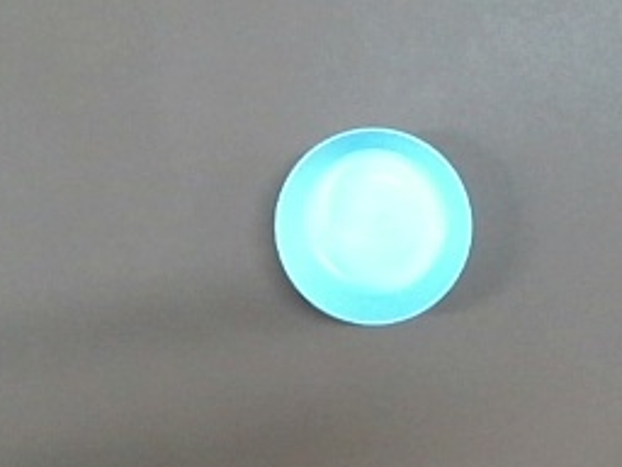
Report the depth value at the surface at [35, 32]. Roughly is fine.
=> 0.64 meters.
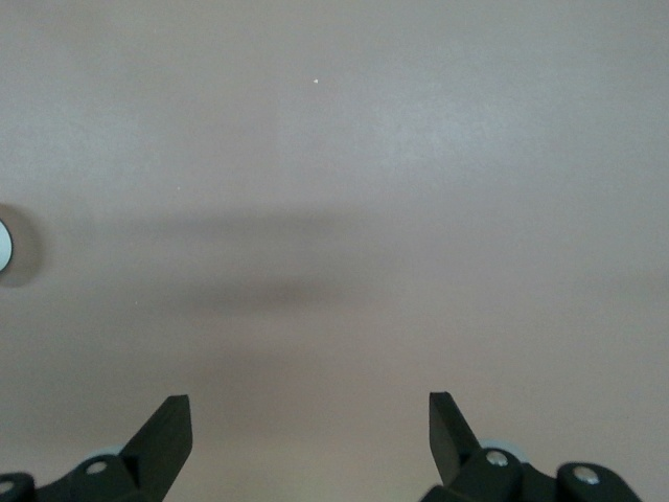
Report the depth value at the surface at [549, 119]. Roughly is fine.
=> 0.50 meters.
